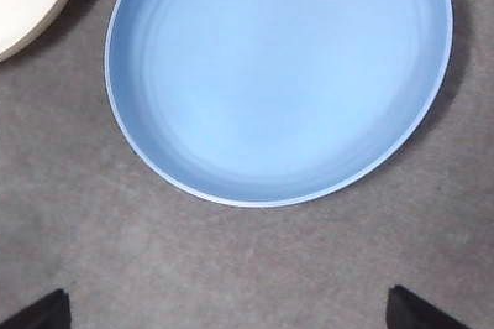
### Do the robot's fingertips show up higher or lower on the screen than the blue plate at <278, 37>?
lower

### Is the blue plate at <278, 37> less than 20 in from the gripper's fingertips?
yes

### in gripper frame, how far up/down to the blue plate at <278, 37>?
1.0 in up

